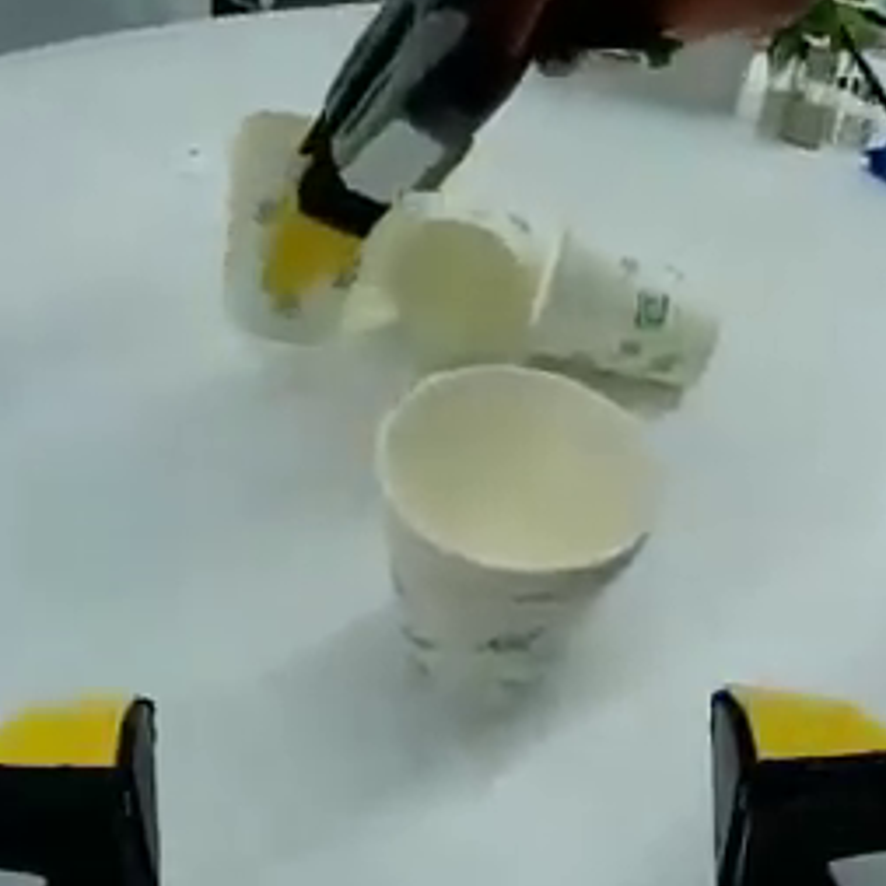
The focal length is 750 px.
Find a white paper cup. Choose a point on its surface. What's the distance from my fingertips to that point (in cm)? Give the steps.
Where the fingertips would meet: pixel (414, 646), depth ≈ 12.4 cm
White paper cup: pixel (516, 471), depth ≈ 21.0 cm
Ahead = object depth - fingertip depth = 21.0 - 12.4 = 8.6 cm
Right of the fingertips ≈ 2.8 cm
Down from the fingertips ≈ -1.9 cm
Distance = √(ahead² + right² + down²) = √(8.6² + 2.8² + (-1.9)²) = 9.2 cm
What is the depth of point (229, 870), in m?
0.175
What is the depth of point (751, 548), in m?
0.292
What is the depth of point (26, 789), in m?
0.070
